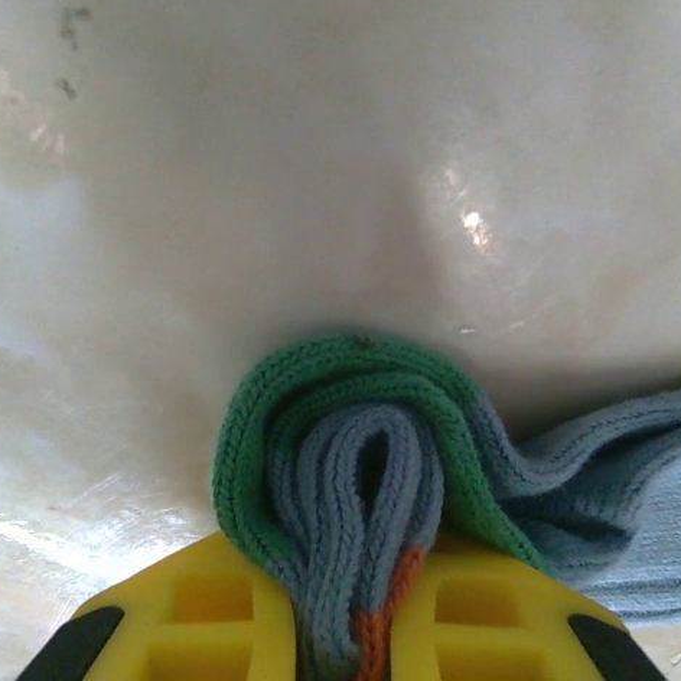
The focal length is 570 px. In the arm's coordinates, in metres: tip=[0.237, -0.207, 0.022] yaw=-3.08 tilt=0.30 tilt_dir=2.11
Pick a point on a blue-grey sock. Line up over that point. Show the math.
Blue-grey sock: at (351, 450)
Where the gripper would land: (334, 486)
Gap right in the picture ≈ 0.001 m
Gap up in the picture ≈ 0.027 m
Picture right, in the arm's axes = (cos(yaw), sin(yaw)) = (cos(-3.08), sin(-3.08)) = (-0.998, -0.062)
Picture up, in the arm's axes = (-sin(yaw), cos(yaw)) = (0.062, -0.998)
Move = gap right × picture right + gap up × picture up = 0.001 × (-0.998, -0.062) + 0.027 × (0.062, -0.998) = (0.001, -0.027) m
Target = tip + move = (0.237, -0.207) + (0.001, -0.027) = (0.238, -0.234) m
Length of the move = √(0.001² + (-0.027)²) = 0.027 m
Lined up already (within 0.02 m)? 0.027 ≥ 0.02, so no
